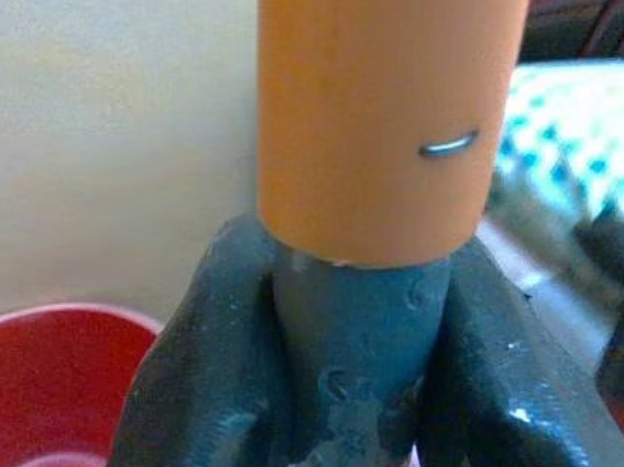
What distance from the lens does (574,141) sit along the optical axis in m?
0.524

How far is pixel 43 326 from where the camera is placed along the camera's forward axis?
0.717 m

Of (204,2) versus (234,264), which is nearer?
(234,264)

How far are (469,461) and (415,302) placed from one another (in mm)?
17

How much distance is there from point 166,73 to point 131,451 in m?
0.612

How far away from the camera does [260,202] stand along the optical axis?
6.4 cm

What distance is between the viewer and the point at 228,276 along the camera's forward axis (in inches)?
2.80

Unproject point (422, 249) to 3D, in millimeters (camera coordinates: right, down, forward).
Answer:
(10, 1, 59)

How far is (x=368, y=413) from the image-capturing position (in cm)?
7.2

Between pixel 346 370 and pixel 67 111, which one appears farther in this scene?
pixel 67 111

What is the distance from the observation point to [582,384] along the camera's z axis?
2.51 inches

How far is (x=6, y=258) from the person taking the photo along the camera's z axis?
671 millimetres

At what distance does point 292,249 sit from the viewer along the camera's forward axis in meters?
0.062

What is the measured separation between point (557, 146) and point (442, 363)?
0.499m

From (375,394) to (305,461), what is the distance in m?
0.016

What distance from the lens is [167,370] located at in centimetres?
6.3

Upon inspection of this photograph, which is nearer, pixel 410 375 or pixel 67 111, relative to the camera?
pixel 410 375

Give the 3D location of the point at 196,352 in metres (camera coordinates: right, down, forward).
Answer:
(-0.012, 0.012, 0.064)

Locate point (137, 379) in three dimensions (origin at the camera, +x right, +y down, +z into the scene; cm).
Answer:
(-1.8, 1.5, 6.5)

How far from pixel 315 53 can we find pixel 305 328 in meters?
0.028

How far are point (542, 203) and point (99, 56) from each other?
16.61 inches
